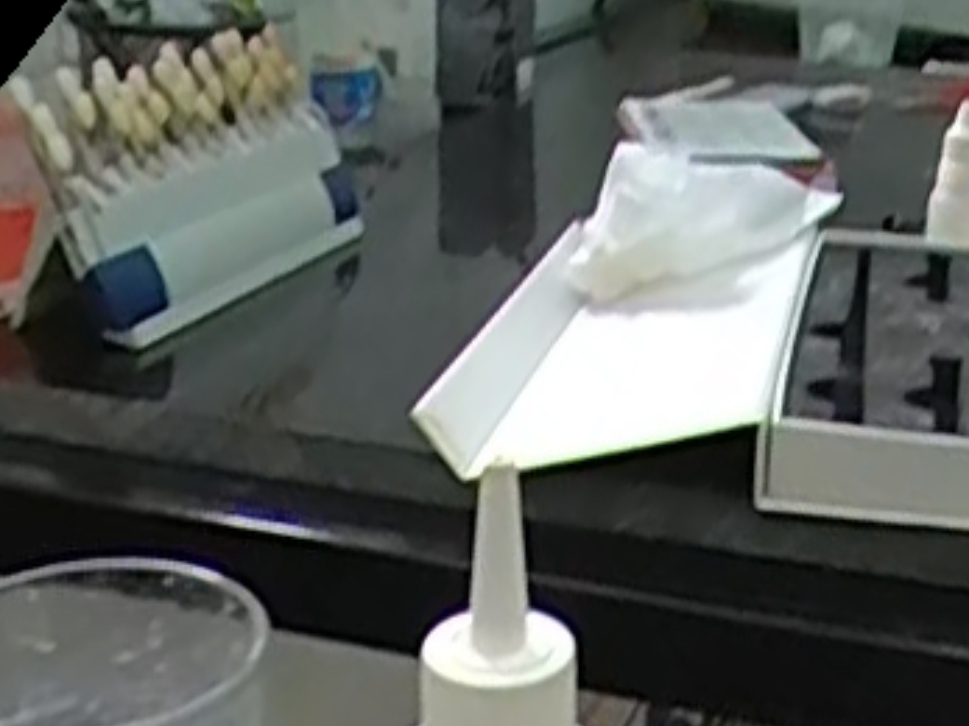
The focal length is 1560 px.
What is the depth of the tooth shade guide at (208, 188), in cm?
58.2
